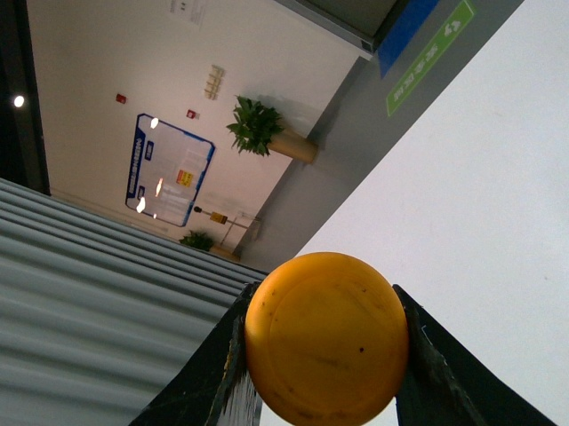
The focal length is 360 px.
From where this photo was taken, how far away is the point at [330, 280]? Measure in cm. 8.0
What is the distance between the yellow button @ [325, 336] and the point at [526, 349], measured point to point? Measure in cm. 26.3
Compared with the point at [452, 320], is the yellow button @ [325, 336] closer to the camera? yes
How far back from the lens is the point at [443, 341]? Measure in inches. 3.0
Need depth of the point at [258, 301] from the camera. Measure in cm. 8.0
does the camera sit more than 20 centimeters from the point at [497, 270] yes
